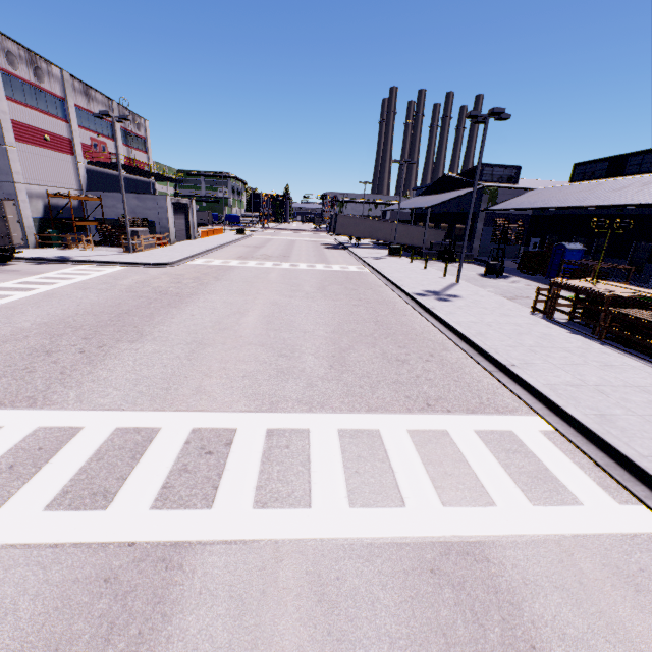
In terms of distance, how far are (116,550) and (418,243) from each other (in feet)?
153

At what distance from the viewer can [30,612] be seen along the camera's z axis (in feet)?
10.9

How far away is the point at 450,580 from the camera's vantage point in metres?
3.85

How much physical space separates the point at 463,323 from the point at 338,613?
11348 mm

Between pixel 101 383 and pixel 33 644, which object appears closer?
pixel 33 644

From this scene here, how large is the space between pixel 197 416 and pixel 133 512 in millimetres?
2290

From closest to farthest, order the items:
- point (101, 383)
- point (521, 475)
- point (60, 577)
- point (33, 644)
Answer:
point (33, 644), point (60, 577), point (521, 475), point (101, 383)

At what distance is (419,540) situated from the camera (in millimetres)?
4312

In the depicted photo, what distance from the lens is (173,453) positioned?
5.59 meters

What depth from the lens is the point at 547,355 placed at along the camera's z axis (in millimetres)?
10211

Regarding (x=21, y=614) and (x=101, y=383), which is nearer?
(x=21, y=614)

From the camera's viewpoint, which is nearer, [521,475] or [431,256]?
[521,475]

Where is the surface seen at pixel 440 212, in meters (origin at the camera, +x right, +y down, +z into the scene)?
(16.67, -16.52, 47.41)

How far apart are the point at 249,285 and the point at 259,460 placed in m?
14.4

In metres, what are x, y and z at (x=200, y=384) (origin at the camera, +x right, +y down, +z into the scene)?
(-3.03, 1.41, 7.85)

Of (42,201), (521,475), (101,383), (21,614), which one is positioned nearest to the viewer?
(21,614)

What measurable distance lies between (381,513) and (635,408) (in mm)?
6831

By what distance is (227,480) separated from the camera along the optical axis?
510cm

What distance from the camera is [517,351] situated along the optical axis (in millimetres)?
10320

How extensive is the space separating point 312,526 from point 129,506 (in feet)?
8.41

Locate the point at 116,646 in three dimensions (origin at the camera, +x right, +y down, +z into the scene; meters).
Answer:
(-2.00, 3.05, 3.11)

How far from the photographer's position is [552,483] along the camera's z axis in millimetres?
5414

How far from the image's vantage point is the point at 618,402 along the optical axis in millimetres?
7566
